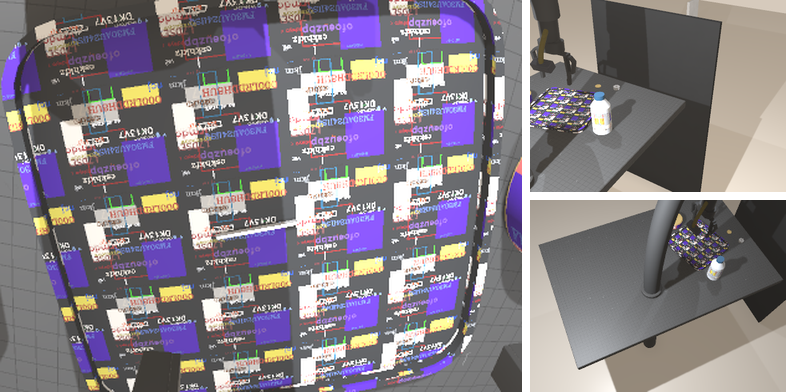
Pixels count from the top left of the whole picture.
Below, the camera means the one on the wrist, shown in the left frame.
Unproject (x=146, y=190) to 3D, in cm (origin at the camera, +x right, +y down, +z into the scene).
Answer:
(-5.2, -0.2, 21.3)

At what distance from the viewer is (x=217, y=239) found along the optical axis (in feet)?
0.736

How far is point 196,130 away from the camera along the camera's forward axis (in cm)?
20.6

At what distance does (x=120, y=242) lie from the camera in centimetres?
22.1

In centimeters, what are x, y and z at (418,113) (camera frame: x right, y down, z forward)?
(7.5, -3.8, 21.8)

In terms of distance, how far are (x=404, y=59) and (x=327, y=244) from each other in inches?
3.79

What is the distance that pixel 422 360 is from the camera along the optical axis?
27.8 cm

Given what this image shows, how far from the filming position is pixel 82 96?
193 millimetres

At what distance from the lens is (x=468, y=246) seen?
0.824 feet

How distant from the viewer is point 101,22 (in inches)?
6.85

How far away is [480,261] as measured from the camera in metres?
0.245
